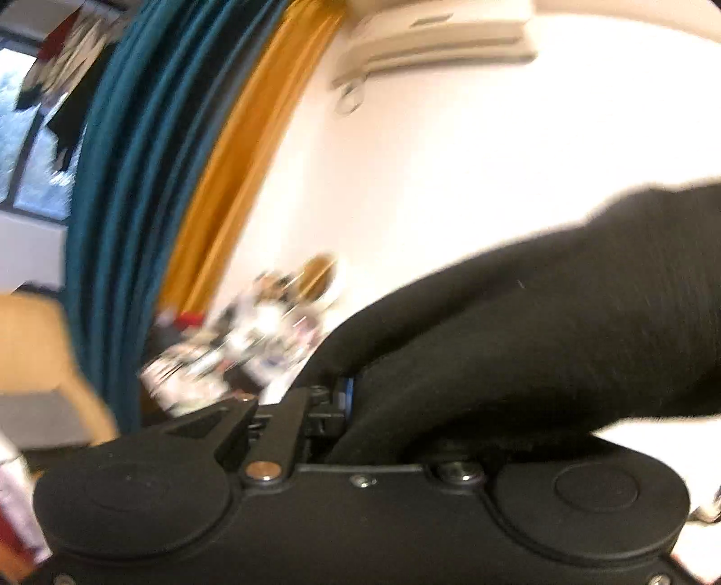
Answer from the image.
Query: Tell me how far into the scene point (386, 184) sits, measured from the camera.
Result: about 1.17 metres
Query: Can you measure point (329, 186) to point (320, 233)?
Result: about 0.20 metres
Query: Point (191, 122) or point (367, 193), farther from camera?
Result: point (367, 193)
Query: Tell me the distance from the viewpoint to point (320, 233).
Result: about 1.32 metres
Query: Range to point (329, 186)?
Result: about 1.33 metres
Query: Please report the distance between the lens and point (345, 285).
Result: about 1.21 metres
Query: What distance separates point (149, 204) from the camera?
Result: about 0.88 metres
